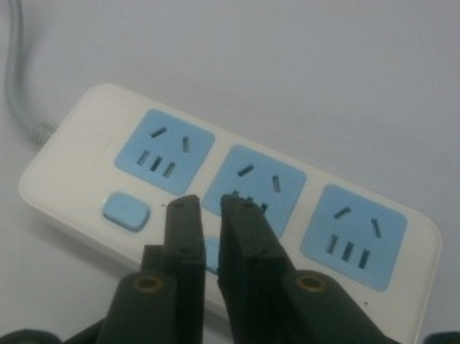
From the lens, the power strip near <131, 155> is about 157 millimeters away.
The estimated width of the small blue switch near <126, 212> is 13 millimeters.
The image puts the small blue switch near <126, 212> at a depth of 146 millimeters.
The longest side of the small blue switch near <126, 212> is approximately 19 millimeters.
